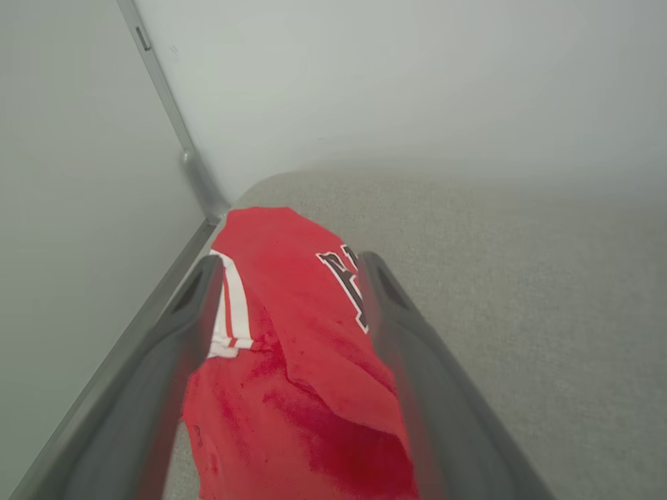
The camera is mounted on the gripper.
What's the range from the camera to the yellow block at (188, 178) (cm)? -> not in frame
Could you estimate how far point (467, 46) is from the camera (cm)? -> about 41.8 centimetres
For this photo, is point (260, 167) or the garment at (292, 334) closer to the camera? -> the garment at (292, 334)
